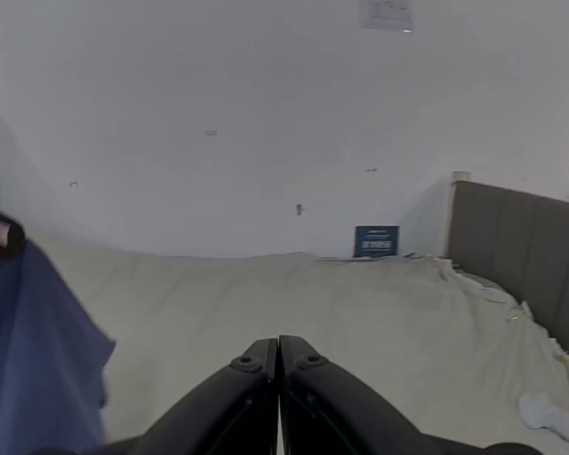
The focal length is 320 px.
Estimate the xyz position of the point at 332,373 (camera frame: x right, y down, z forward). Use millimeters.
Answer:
(13, 40, 83)

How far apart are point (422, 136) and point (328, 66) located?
449mm

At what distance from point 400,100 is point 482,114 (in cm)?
37.5

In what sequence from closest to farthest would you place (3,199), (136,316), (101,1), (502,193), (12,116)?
(136,316)
(502,193)
(101,1)
(12,116)
(3,199)

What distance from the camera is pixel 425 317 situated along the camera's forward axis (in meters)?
0.70

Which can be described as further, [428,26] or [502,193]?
[428,26]

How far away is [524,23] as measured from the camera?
99.7cm

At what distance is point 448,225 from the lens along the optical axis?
1.14m

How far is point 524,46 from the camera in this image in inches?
40.41

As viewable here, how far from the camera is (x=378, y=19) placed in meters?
1.05

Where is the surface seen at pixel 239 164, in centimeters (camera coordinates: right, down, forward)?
(-16.9, -23.3, 118.5)

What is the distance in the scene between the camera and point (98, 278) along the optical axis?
2.945 ft

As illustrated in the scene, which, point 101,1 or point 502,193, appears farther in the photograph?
point 101,1

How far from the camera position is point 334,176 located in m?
1.19

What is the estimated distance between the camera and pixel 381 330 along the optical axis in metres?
0.67

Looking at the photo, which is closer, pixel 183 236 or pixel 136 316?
pixel 136 316

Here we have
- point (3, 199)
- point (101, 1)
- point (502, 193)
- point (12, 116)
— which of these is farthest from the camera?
point (3, 199)

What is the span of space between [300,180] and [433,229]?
0.58 meters

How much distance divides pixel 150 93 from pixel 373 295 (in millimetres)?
1080

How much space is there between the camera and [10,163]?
1.20 m

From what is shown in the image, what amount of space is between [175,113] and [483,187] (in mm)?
1124

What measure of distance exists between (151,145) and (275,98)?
51.5cm

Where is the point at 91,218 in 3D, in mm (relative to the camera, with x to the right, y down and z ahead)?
(-830, -23, 1241)
